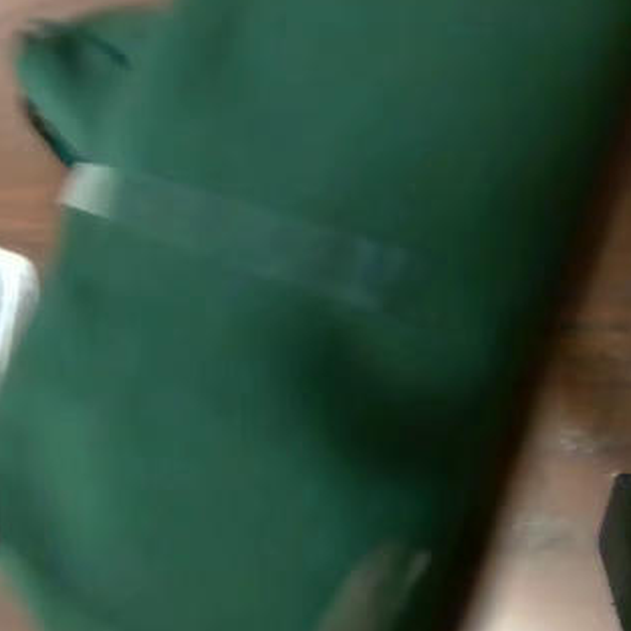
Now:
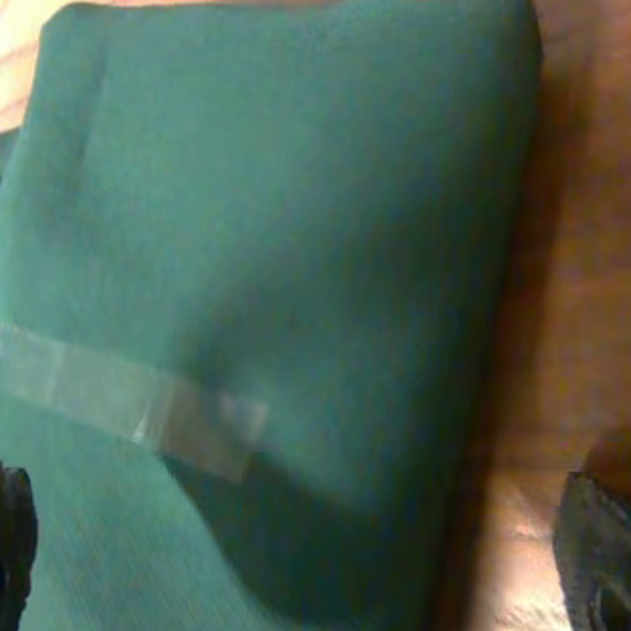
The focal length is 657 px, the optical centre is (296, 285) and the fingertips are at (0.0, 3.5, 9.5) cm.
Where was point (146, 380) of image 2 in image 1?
[285, 231]
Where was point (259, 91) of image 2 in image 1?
[411, 6]
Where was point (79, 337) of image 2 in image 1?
[217, 191]
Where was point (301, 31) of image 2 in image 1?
out of view
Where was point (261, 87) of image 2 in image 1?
[413, 2]
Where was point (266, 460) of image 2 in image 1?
[392, 300]
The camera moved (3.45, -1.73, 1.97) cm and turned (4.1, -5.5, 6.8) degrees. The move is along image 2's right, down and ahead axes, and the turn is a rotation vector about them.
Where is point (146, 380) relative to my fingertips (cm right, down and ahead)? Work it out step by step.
Match in image 1: (285, 231)
Lens distortion: small
With the camera's turn undone = (285, 231) rotated by (-4.1, 5.5, -6.8) degrees = (344, 276)
Disparity in x = 344 - 146 = 198 px
Pixels from centre = 344 - 296 = 48 px
Depth = (focal length * move right - pixels from centre * move ahead) / disparity = (657 * 3.45 - 48 * 1.97) / 198 = (2266.65 - 94.56) / 198 = 2172.09 / 198 = 11.0 cm
Right of the camera = (x - centre x) * depth / focal length = (146 - 296) * 11.0 / 657 = -2.5 cm
Down from the camera = (y - centre y) * depth / focal length = (380 - 285) * 11.0 / 657 = 1.6 cm
Offset = (right, down, depth) - fingertips = (-2.5, 1.6, 11.0) - (0.0, 3.5, 9.5) = (-2.5, -1.9, 1.5) cm
Between the fingers? no
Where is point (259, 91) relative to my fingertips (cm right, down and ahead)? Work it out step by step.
Match in image 1: (411, 6)
Lens distortion: small
With the camera's turn undone = (411, 6) rotated by (-4.1, 5.5, -6.8) degrees = (442, 40)
Disparity in x = 442 - 259 = 183 px
Pixels from centre = 442 - 296 = 146 px
Depth = (focal length * move right - pixels from centre * move ahead) / disparity = (657 * 3.45 - 146 * 1.97) / 183 = (2266.65 - 287.62) / 183 = 1979.03 / 183 = 10.8 cm
Right of the camera = (x - centre x) * depth / focal length = (259 - 296) * 10.8 / 657 = -0.6 cm
Down from the camera = (y - centre y) * depth / focal length = (91 - 285) * 10.8 / 657 = -3.2 cm
Offset = (right, down, depth) - fingertips = (-0.6, -3.2, 10.8) - (0.0, 3.5, 9.5) = (-0.6, -6.7, 1.3) cm
Between the fingers? no
